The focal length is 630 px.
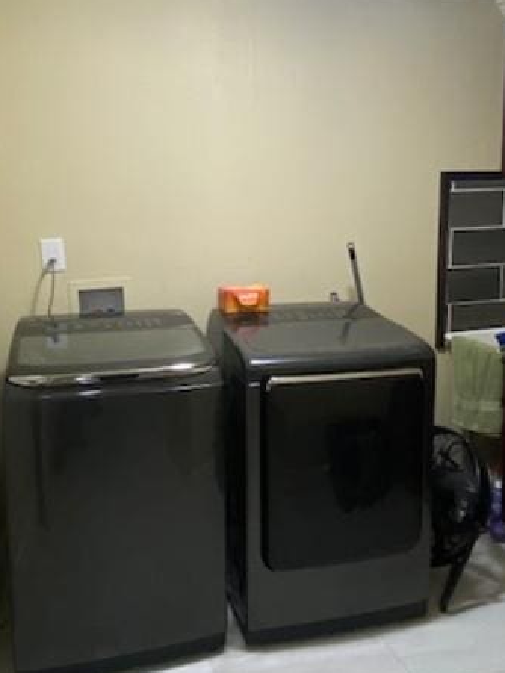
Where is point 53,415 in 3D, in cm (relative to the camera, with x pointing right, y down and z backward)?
(-53, 20, -168)

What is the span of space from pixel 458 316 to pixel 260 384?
1.31 m

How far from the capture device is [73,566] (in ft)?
5.82

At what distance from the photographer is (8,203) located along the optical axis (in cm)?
221

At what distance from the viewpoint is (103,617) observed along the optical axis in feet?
6.02

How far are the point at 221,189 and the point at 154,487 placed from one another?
1.18m

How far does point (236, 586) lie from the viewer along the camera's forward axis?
2.15 m

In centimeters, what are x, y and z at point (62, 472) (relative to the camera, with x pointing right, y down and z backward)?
(-51, 36, -171)

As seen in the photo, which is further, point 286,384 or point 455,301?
point 455,301

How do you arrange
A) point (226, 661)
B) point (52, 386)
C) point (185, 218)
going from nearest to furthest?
point (52, 386), point (226, 661), point (185, 218)

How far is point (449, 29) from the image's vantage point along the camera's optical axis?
2536 millimetres

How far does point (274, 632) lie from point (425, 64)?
220 cm

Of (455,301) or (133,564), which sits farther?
(455,301)

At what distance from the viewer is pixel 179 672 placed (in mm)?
1944

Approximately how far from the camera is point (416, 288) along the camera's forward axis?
272 cm

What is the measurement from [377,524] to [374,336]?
1.89ft

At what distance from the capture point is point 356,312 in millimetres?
2354

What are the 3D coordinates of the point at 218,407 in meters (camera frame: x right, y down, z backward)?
(-0.10, 0.20, -1.81)

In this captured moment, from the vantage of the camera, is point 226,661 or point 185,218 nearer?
point 226,661

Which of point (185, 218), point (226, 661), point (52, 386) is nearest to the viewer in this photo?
point (52, 386)

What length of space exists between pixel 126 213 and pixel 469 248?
4.83 feet

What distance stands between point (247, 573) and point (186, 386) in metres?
0.64

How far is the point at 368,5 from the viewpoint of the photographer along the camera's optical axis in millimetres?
2431
